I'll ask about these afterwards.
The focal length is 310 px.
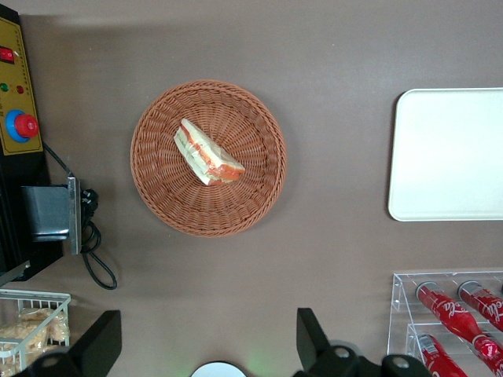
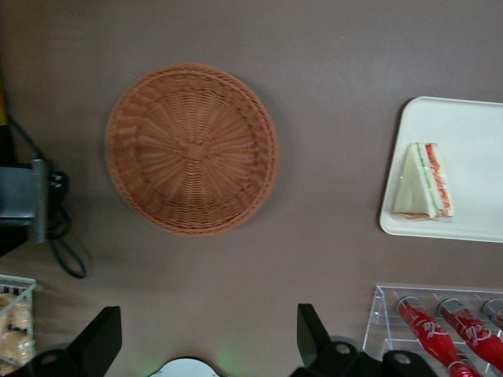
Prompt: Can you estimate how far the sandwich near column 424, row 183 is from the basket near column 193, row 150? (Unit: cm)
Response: about 41 cm

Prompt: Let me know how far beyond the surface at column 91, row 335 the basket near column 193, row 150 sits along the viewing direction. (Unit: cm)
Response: about 43 cm

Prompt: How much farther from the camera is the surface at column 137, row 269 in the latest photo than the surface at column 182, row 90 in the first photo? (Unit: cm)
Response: 10 cm

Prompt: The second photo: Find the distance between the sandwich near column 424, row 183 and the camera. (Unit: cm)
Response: about 52 cm

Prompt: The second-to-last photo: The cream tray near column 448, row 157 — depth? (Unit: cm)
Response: about 61 cm

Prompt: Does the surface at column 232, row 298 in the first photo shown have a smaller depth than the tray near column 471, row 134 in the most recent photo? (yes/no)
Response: no

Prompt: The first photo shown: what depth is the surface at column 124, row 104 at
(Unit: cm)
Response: about 61 cm

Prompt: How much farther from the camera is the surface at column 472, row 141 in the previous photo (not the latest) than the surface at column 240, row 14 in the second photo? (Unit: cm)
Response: 10 cm

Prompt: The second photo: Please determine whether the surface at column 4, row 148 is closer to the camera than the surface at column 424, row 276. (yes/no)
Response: yes

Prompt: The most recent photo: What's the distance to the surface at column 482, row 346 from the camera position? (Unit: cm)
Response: about 55 cm

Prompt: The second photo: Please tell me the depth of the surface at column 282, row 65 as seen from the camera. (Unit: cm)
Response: about 53 cm

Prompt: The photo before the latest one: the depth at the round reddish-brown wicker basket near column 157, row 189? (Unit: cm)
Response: about 61 cm

